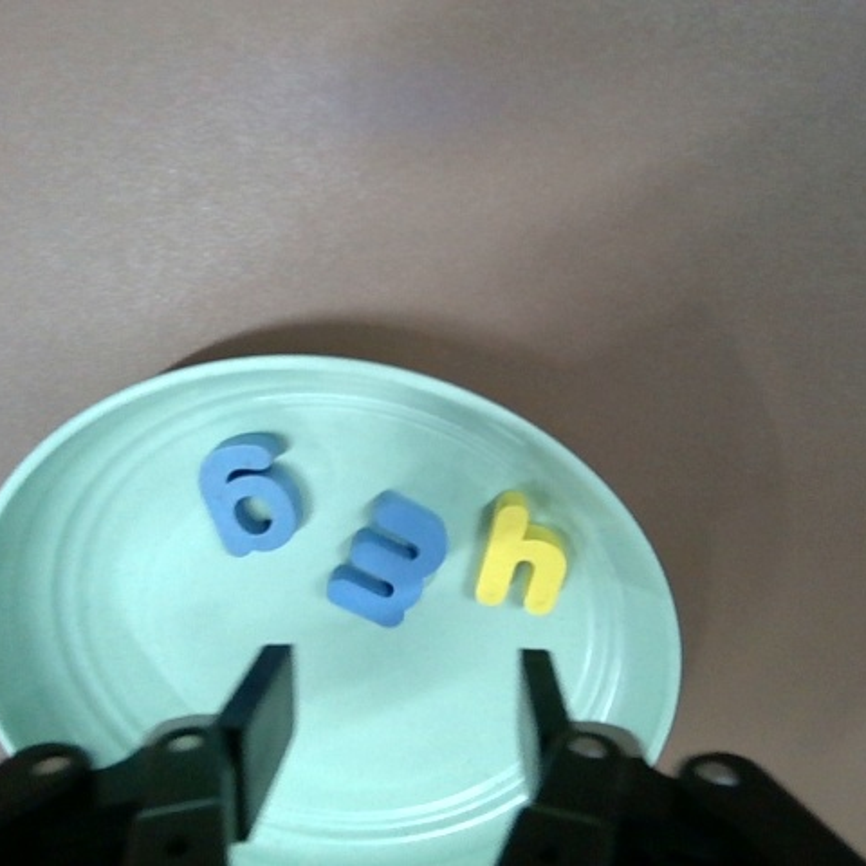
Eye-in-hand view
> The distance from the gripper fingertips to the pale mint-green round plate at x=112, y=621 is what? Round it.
4 inches
